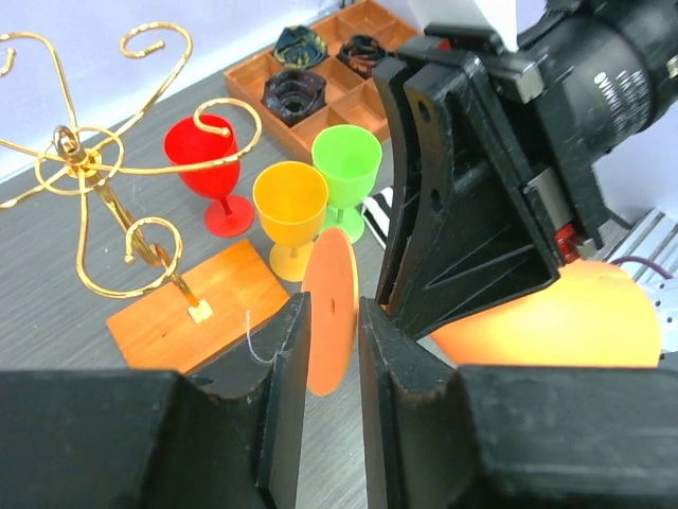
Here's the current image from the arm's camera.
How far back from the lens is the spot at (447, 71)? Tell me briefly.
Somewhere near 124 mm.
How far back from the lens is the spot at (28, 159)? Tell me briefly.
Somewhere near 663 mm.
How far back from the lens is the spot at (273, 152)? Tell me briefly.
Somewhere near 693 mm.
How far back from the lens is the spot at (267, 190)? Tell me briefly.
Somewhere near 490 mm.
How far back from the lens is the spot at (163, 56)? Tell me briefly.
Somewhere near 711 mm.
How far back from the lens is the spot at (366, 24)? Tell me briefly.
Somewhere near 828 mm.
